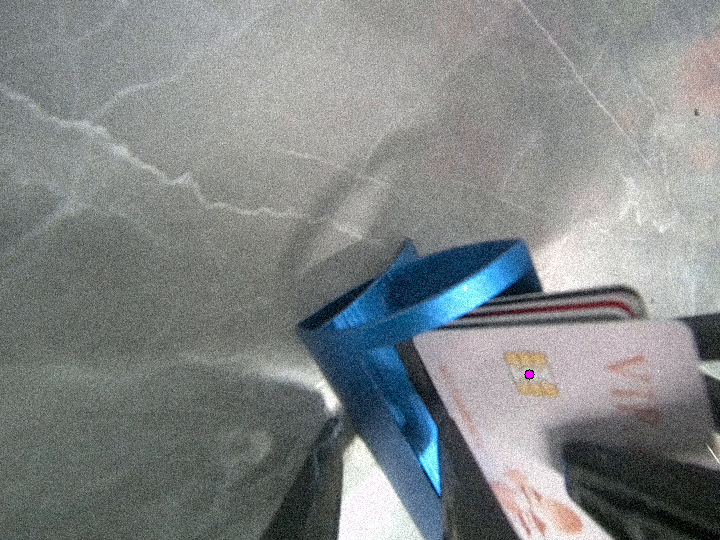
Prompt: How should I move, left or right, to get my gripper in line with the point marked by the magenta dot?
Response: Relative to the gripper, the point marked by the magenta dot is on the right.

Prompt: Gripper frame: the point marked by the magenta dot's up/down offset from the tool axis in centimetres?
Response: The gripper's vertical error to the point marked by the magenta dot, expressed in its own frame, is 2.9 centimetres up.

